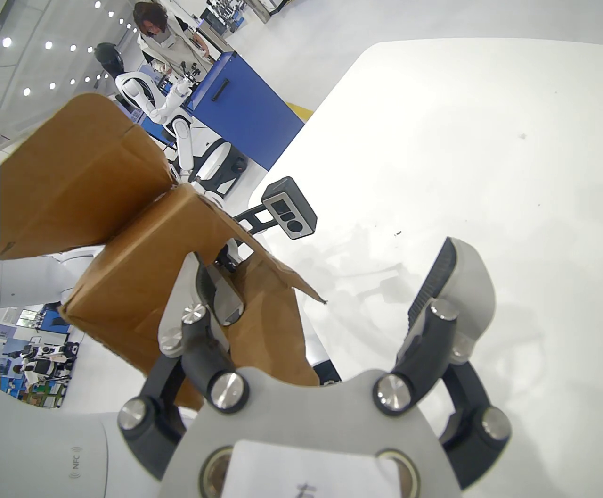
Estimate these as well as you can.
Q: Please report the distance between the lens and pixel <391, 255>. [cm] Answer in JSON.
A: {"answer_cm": 34.5}
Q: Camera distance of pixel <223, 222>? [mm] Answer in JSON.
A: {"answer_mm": 113}
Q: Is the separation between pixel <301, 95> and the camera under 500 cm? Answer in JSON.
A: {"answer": true}
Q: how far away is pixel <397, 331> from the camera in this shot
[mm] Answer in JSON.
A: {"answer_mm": 298}
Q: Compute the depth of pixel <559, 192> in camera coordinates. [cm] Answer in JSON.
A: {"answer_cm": 24.6}
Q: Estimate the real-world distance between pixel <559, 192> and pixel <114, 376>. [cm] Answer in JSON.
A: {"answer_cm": 423.4}
